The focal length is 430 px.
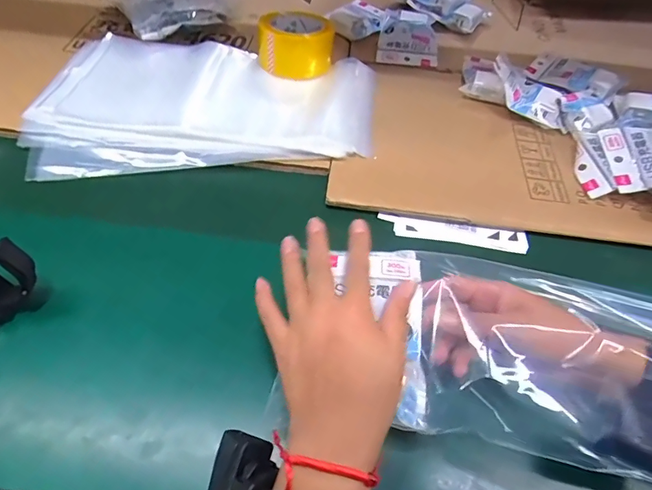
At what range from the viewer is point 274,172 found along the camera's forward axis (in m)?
0.537

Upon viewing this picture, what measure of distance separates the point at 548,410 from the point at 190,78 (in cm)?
57.6

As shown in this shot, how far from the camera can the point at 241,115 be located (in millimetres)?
547

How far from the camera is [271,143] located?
52.6 centimetres

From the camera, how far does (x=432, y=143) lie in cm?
58.8

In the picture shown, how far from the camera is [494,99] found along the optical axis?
623 mm

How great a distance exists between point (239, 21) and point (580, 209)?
2.028ft

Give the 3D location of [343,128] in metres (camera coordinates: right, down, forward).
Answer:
(0.022, -0.146, 0.539)

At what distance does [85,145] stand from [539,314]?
533mm

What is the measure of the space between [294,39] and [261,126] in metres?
0.159

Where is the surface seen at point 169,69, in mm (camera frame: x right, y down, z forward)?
(-231, -260, 632)

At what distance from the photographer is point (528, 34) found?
75.2 cm

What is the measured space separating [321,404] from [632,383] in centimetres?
23.2

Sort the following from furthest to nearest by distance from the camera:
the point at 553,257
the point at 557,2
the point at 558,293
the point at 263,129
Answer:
the point at 557,2
the point at 263,129
the point at 553,257
the point at 558,293

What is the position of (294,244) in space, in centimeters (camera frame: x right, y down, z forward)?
(-2.6, -0.1, 34.6)

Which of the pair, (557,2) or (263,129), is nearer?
(263,129)

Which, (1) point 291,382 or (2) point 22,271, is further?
(2) point 22,271

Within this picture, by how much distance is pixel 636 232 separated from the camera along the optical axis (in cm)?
48.7

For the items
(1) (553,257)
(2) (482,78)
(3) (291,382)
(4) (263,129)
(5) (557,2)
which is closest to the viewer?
(3) (291,382)

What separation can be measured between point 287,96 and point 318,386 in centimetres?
42.8

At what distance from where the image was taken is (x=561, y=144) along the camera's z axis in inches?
22.59

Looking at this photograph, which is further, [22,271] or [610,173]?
[610,173]

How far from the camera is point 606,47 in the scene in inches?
30.45
